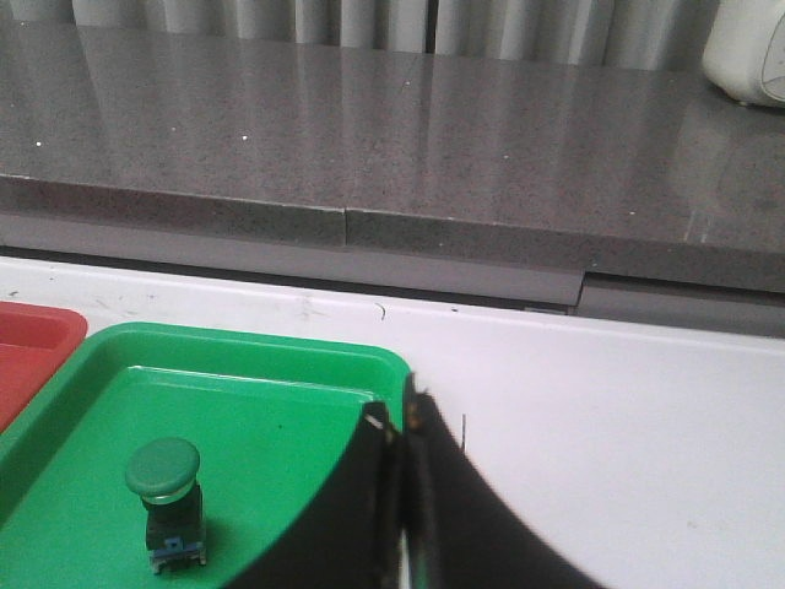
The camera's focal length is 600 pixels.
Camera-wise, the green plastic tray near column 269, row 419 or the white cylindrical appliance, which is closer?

the green plastic tray

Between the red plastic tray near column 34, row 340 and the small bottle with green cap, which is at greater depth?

the red plastic tray

